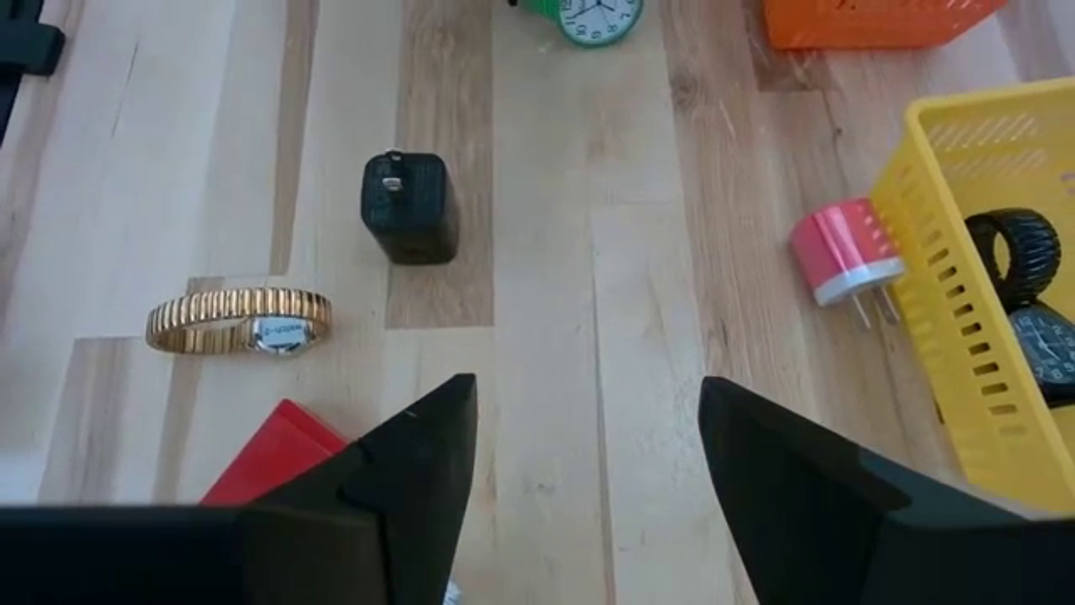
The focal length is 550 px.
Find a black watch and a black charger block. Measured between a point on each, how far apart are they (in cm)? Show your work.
Black watch: pixel (1015, 252), depth ≈ 21.1 cm
Black charger block: pixel (407, 205), depth ≈ 20.6 cm
Gap in the image plane ≈ 23.5 cm
Depth gap = 21.1 − 20.6 = 0.5 cm
Straight-line distance = √(gap in the image plane² + depth gap²) = √(23.5² + 0.5²) = 23.5 cm
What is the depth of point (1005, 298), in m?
0.22
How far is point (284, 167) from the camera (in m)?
0.25
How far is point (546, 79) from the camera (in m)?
0.27
